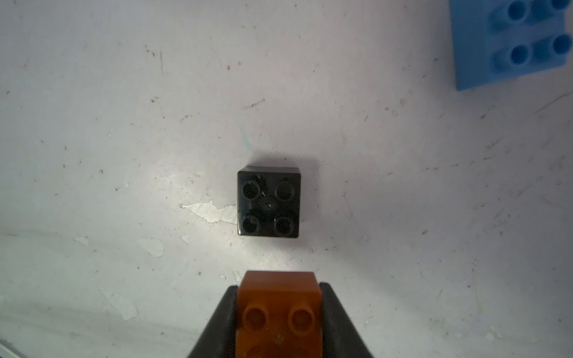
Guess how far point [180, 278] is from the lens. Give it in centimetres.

Approximately 13.8 centimetres.

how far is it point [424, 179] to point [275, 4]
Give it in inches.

Looks like 4.8 inches.

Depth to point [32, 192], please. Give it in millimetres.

The depth is 129 millimetres.

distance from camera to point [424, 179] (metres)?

That's 0.128 metres.

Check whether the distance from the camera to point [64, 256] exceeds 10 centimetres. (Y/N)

Y

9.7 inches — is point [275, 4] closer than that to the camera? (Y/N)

Y

